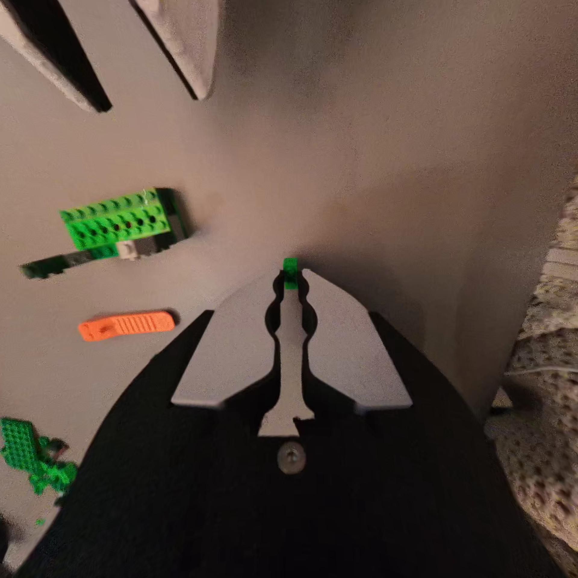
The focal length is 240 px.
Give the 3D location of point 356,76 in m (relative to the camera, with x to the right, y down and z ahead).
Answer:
(0.033, -0.103, 0.118)

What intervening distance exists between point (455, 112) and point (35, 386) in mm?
383

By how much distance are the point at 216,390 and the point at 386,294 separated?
125mm

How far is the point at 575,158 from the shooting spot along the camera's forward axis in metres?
0.12

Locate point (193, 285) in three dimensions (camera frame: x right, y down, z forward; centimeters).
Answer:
(-6.7, -0.3, 17.0)

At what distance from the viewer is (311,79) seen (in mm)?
121

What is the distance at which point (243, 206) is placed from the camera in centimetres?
14.7

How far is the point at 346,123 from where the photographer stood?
4.94 inches

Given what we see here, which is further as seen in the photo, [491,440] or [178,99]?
[491,440]

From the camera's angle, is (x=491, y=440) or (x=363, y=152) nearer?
(x=363, y=152)

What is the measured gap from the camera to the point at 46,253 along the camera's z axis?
0.17 m

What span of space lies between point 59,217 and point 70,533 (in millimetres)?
189

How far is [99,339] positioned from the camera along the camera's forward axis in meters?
0.18

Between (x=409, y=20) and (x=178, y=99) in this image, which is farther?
(x=178, y=99)

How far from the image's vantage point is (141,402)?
6.3cm

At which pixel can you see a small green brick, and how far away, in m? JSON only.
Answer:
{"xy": [290, 272], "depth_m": 0.138}

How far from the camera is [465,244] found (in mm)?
140

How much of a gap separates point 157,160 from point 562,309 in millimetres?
236
